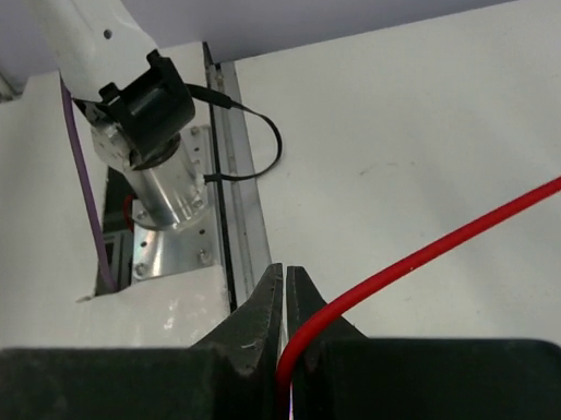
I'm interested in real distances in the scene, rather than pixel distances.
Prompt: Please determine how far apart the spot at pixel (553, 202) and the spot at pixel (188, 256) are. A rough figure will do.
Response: 14 inches.

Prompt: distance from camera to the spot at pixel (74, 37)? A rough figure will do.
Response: 11 inches.

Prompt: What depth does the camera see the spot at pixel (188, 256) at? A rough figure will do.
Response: 16 inches.

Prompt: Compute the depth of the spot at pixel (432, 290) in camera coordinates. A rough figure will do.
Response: 15 inches.

